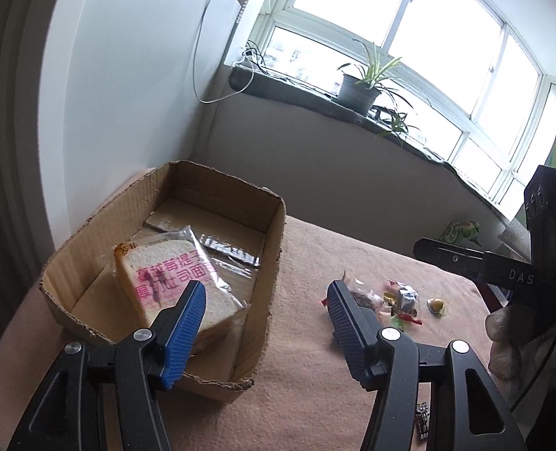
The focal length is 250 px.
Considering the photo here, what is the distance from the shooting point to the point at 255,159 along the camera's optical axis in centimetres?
81.1

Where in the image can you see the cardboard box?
[271,242]

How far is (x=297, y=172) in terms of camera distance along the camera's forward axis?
83.6 centimetres

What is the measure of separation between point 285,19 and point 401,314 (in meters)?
1.519

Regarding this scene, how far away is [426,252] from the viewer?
17.2 cm

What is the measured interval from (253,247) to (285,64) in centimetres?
137.3

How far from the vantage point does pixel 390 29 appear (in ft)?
3.563

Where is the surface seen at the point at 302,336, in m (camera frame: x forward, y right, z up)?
(0.251, 0.027, -0.119)

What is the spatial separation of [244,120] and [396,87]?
1.187m

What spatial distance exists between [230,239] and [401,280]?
311mm

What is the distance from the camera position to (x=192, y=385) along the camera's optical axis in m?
0.128

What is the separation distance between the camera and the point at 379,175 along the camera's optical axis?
2.750 ft

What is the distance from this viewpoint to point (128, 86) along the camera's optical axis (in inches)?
9.72

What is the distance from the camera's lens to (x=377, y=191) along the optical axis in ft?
2.868

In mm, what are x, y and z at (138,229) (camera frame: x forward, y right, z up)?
(272, -168, -6)

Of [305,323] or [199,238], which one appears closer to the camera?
[305,323]

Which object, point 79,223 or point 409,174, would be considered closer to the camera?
point 79,223

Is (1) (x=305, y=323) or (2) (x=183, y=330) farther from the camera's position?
(1) (x=305, y=323)
